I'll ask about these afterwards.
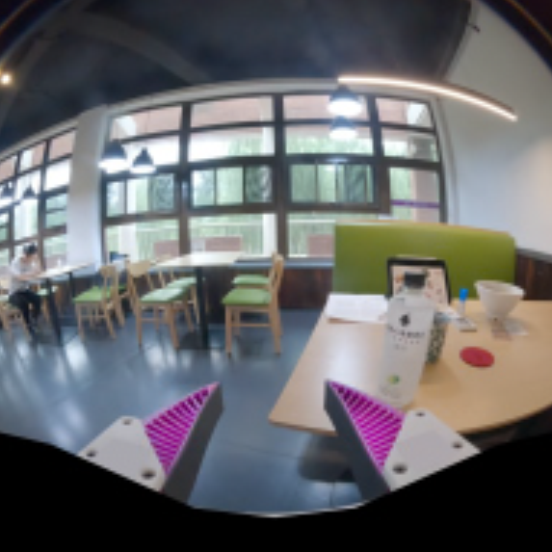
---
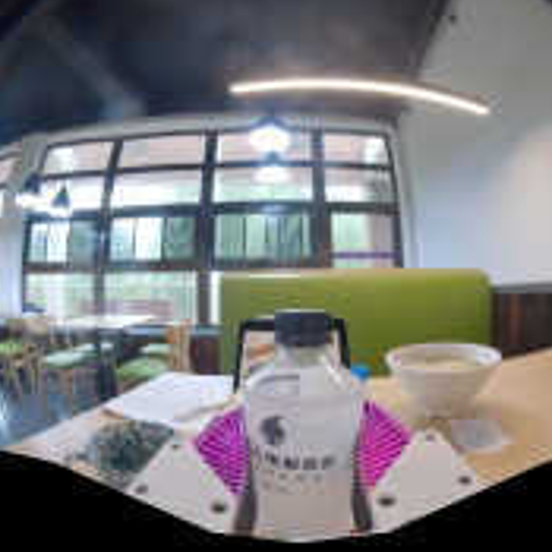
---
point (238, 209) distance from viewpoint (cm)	315
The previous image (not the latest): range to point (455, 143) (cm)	243
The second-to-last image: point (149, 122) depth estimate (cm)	283
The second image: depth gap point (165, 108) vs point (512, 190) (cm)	170
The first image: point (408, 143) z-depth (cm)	293
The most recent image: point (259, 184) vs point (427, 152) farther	point (259, 184)
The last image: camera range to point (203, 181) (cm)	310
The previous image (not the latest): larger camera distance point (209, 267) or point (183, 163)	point (183, 163)
